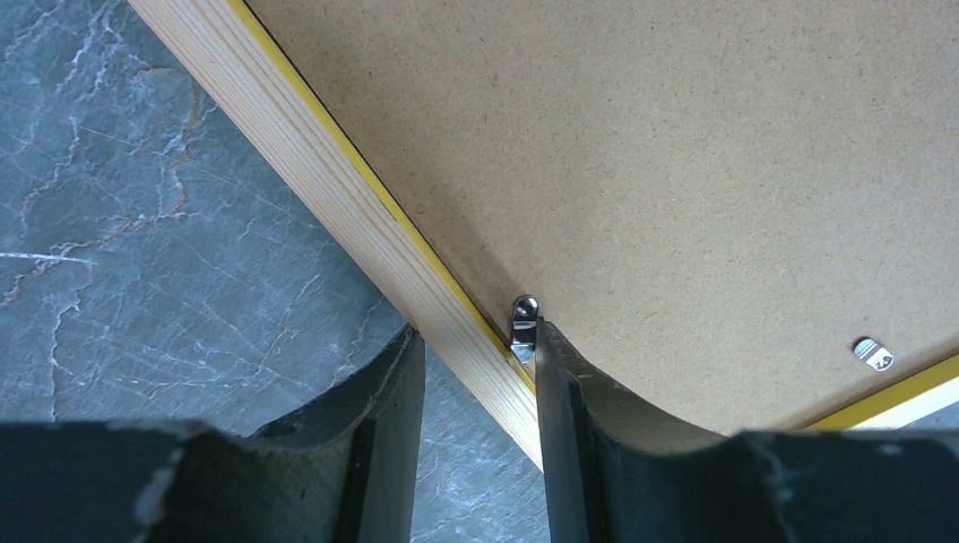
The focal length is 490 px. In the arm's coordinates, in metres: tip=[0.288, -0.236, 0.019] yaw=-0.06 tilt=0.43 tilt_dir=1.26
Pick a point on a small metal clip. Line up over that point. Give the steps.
Small metal clip: at (524, 306)
Spot straight below the gripper: (481, 333)
Gap right in the picture ~ 0.014 m
Gap up in the picture ~ 0.008 m
Picture right, in the arm's axes = (cos(yaw), sin(yaw)) = (cos(-0.06), sin(-0.06)) = (0.998, -0.060)
Picture up, in the arm's axes = (-sin(yaw), cos(yaw)) = (0.060, 0.998)
Move = gap right * picture right + gap up * picture up = 0.014 * (0.998, -0.060) + 0.008 * (0.060, 0.998) = (0.014, 0.007) m
New position = tip + move = (0.288, -0.236) + (0.014, 0.007) = (0.302, -0.229) m
Distance to move = sqrt(0.014**2 + 0.007**2) = 0.016 m
Lined up before moving (within 0.02 m)? 0.016 < 0.02, so yes
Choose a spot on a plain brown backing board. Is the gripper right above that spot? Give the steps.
Plain brown backing board: at (671, 164)
Spot straight below the gripper: (481, 333)
Gap right in the picture ~ 0.052 m
Gap up in the picture ~ 0.050 m
Picture right, in the arm's axes = (cos(yaw), sin(yaw)) = (cos(-0.06), sin(-0.06)) = (0.998, -0.060)
Picture up, in the arm's axes = (-sin(yaw), cos(yaw)) = (0.060, 0.998)
Move = gap right * picture right + gap up * picture up = 0.052 * (0.998, -0.060) + 0.050 * (0.060, 0.998) = (0.055, 0.047) m
New position = tip + move = (0.288, -0.236) + (0.055, 0.047) = (0.343, -0.189) m
Distance to move = sqrt(0.055**2 + 0.047**2) = 0.072 m
Lined up (within 0.02 m)? 0.072 >= 0.02, so no
